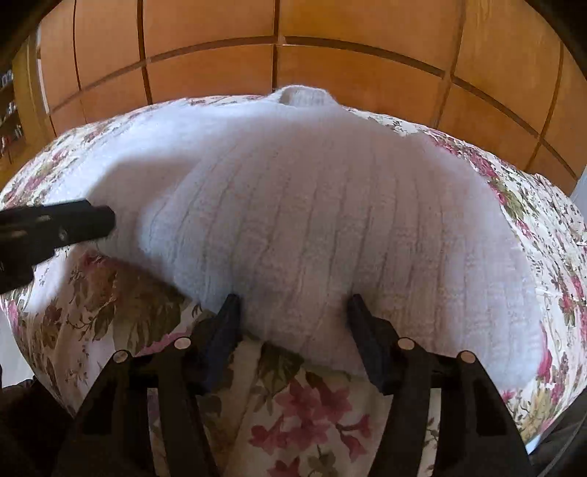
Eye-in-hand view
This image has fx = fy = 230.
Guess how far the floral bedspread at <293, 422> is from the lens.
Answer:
84 mm from the camera.
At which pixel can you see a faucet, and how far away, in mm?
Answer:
I can't spot any faucet.
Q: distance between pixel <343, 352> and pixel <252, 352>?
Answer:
My estimate is 46 mm.
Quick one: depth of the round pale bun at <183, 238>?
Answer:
This image doesn't seem to have a round pale bun in it.
